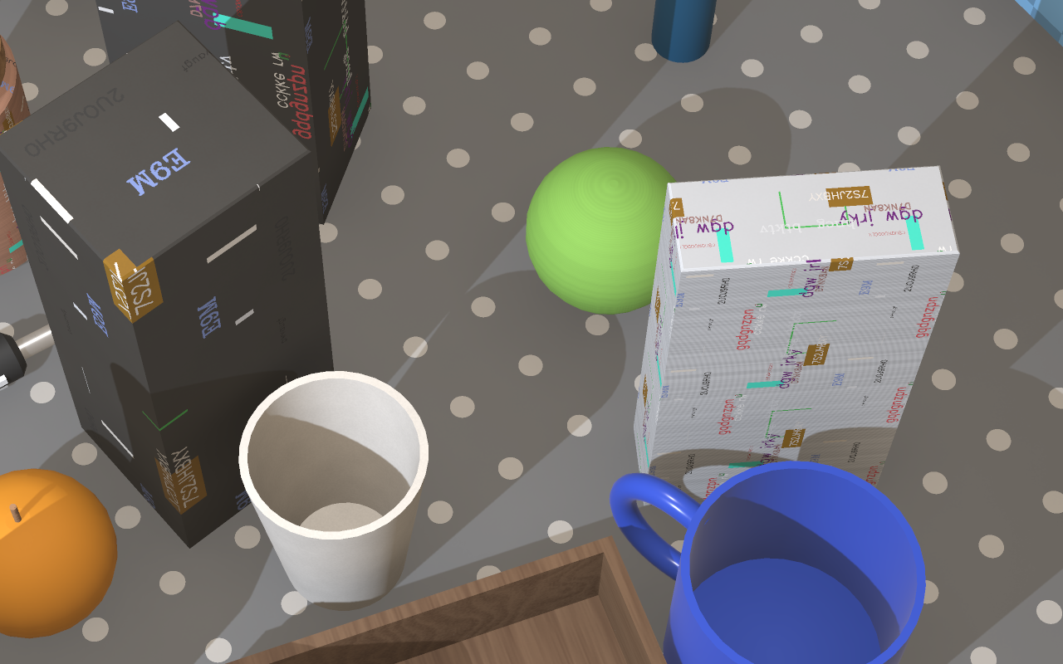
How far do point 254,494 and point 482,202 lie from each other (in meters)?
0.212

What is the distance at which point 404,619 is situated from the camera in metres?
0.792

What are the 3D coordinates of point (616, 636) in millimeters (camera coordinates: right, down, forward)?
(32, 114, 830)

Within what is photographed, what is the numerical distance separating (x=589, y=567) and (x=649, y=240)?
132 mm

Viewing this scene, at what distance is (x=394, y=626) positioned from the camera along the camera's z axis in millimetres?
794

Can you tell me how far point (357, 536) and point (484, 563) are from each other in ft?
0.326

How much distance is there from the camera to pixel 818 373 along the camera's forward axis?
0.781 m

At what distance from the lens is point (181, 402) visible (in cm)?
76.1

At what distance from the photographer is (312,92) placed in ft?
2.779

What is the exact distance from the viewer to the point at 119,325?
0.718 metres

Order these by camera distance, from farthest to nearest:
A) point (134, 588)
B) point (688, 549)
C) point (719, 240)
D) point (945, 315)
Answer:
1. point (945, 315)
2. point (134, 588)
3. point (688, 549)
4. point (719, 240)

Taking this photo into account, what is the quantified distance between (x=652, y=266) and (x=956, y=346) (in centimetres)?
13.6

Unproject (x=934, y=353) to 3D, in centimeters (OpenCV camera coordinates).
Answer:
(16.4, 0.9, 90.1)

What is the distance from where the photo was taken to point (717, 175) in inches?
37.10

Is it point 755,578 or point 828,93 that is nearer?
point 755,578

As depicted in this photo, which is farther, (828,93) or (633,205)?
(828,93)

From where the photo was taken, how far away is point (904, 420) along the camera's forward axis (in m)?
0.885
